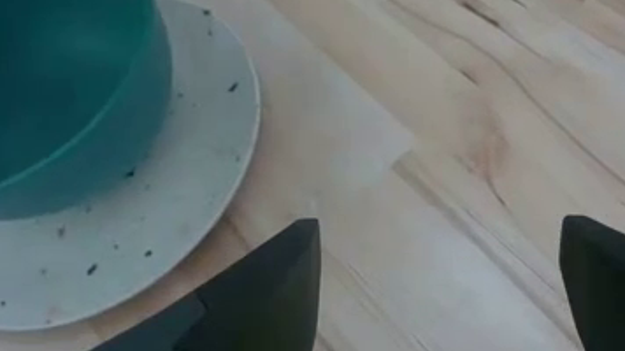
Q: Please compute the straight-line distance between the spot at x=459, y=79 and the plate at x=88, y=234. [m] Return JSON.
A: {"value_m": 0.205}
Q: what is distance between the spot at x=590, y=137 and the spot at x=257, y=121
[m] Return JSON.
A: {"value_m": 0.170}
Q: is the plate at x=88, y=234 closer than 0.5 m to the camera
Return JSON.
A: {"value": true}
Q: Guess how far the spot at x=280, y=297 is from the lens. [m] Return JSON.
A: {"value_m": 0.079}
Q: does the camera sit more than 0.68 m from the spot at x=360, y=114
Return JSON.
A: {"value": false}
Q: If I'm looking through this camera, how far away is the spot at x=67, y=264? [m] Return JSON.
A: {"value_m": 0.299}
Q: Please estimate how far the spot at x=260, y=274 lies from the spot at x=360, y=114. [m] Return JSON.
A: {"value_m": 0.226}
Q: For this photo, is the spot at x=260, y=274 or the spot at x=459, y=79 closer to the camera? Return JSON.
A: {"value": "spot at x=260, y=274"}
